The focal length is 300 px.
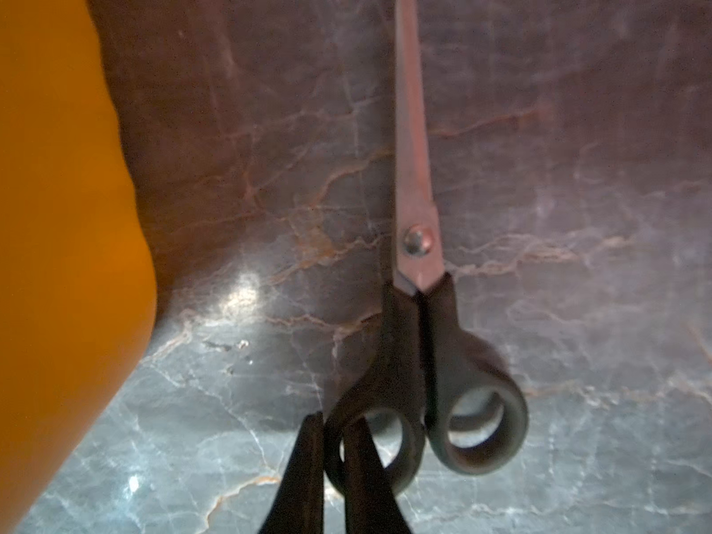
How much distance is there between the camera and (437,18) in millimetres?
73

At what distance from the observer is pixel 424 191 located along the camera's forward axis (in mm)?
79

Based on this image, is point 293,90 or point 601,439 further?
point 601,439

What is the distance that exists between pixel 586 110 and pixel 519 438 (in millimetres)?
92

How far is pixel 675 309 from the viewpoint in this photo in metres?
0.103

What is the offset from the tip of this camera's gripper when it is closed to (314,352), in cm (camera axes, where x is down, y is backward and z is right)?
(-2.3, -0.2, -0.7)

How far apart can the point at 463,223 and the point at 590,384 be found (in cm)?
7.3

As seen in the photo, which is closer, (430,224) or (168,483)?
(430,224)

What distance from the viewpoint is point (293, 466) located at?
0.071 m

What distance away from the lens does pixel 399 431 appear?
103mm

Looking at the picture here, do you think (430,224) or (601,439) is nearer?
(430,224)

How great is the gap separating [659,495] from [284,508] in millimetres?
155

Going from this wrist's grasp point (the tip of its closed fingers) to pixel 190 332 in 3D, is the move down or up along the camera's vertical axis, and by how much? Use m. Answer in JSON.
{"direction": "up", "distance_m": 0.030}

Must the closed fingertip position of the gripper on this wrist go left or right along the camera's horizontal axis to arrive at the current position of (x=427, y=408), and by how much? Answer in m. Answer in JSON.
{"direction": "right", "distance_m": 0.028}

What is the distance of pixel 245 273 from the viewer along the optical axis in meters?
0.088

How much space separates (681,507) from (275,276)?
18.2 centimetres

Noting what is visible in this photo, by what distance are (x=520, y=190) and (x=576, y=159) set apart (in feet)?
0.052

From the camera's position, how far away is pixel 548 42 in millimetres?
77

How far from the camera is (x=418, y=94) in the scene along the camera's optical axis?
0.076 m

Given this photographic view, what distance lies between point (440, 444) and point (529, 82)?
0.315 feet

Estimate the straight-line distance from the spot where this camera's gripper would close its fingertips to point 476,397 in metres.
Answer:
0.048

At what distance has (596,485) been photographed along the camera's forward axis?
125mm

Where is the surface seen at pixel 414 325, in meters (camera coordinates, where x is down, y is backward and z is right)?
(0.015, -0.083, 0.016)

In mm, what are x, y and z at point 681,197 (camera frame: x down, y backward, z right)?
(-18, -92, 92)

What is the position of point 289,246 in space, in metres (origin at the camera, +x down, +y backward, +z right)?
(-0.006, -0.087, -0.020)
